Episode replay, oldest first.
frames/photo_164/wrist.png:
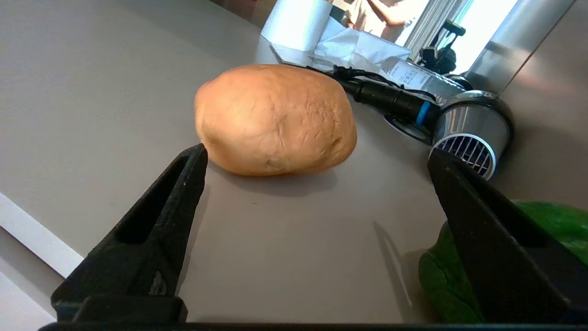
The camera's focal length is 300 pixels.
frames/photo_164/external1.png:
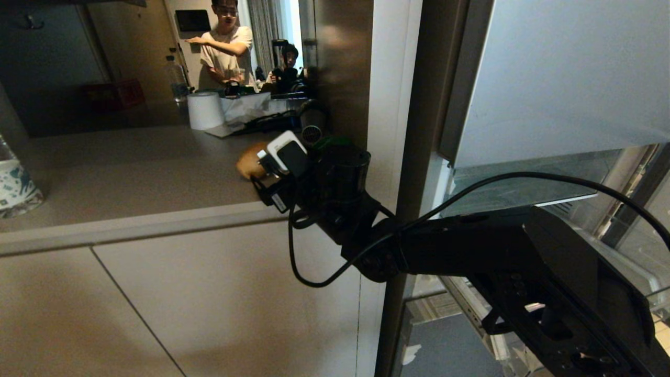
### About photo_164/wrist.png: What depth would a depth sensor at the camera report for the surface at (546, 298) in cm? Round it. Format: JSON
{"answer_cm": 7}

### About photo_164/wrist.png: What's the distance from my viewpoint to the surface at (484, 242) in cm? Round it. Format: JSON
{"answer_cm": 9}

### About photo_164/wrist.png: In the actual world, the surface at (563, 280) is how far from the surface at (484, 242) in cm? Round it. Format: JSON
{"answer_cm": 2}

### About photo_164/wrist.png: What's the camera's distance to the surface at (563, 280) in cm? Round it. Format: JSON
{"answer_cm": 7}

